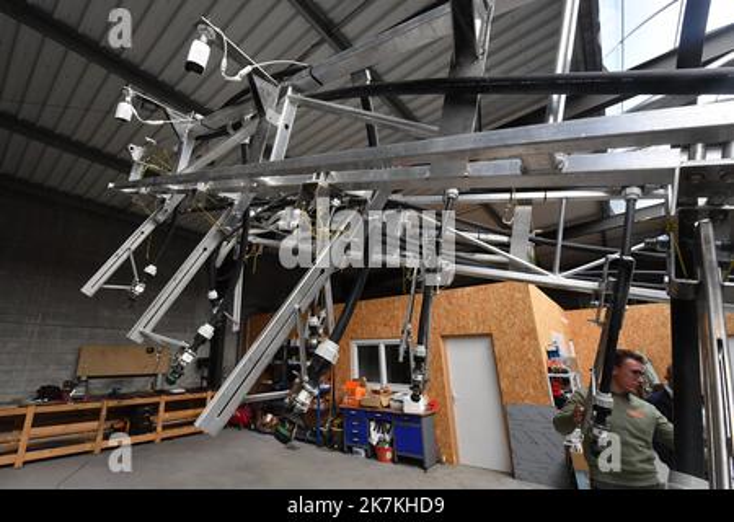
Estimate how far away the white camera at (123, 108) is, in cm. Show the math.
Edge pixels: (124, 98), (124, 121)
True size ≈ 12.0 cm
Size in the image = 121 − 98 = 23 px
Focal length ≈ 360 px
Distance from the camera = focal length × true size ÷ size in the image = 360 × 12.0 ÷ 23 = 187.8 cm
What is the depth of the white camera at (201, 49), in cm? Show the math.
Edge pixels: (205, 24), (191, 72)
True size ≈ 19.7 cm
Size in the image = √((205 − 191)² + (72 − 24)²) = 50 px
Distance from the camera = focal length × true size ÷ size in the image = 360 × 19.7 ÷ 50 = 141.8 cm
